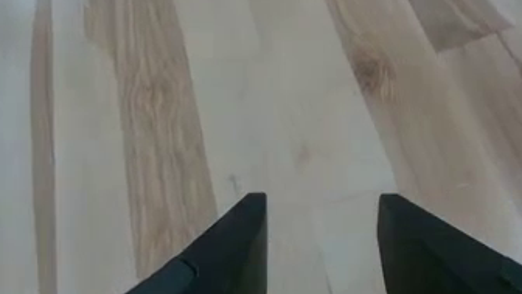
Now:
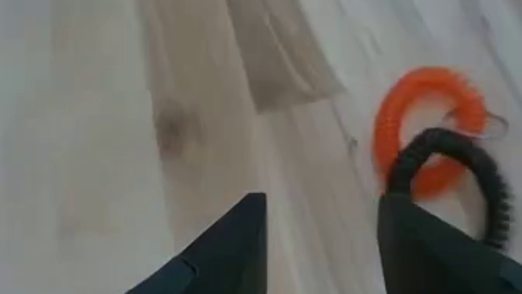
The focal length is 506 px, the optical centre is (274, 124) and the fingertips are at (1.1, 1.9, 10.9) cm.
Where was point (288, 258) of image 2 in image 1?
[484, 161]
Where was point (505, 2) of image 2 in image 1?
out of view
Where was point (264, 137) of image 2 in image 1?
[445, 70]
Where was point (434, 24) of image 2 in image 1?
out of view
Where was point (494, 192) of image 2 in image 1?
out of view
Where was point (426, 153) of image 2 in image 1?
out of view
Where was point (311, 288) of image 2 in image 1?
[508, 182]
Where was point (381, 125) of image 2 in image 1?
out of view
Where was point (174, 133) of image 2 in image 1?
[370, 74]
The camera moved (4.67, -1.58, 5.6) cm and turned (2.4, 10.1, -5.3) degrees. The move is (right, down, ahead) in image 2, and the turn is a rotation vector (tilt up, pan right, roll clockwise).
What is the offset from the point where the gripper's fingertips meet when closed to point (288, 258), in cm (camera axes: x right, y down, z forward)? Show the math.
In image 1: (484, 161)
Lens distortion: small
With the camera's turn undone = (484, 161) rotated by (-2.4, -10.1, 5.3) degrees = (381, 194)
Disparity in x = 381 - 288 = 93 px
Pixels from centre = 381 - 274 = 107 px
Depth = (focal length * move right - pixels from centre * move ahead) / disparity = (506 * 4.67 - 107 * 5.6) / 93 = (2363.02 - 599.2) / 93 = 1763.82 / 93 = 19.0 cm
Right of the camera = (x - centre x) * depth / focal length = (288 - 274) * 19.0 / 506 = 0.5 cm
Down from the camera = (y - centre y) * depth / focal length = (258 - 124) * 19.0 / 506 = 5.0 cm
From the fingertips = (right, down, depth) - fingertips = (0.5, 5.0, 19.0) - (1.1, 1.9, 10.9) = (-0.6, 3.1, 8.1) cm
Would the fingertips close on that exact spot? no
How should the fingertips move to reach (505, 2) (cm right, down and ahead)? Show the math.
In image 1: out of view, so can't triangulate
Depth by eye: about 24.3 cm
Right of the camera = (x - centre x) * depth / focal length = (505 - 274) * 24.3 / 506 = 11.1 cm
Down from the camera = (y - centre y) * depth / focal length = (2 - 124) * 24.3 / 506 = -5.9 cm
From the fingertips = (right, down, depth) - fingertips = (11.1, -5.9, 24.3) - (1.1, 1.9, 10.9) = (10.0, -7.8, 13.4) cm
Would the fingertips close on that exact spot? no
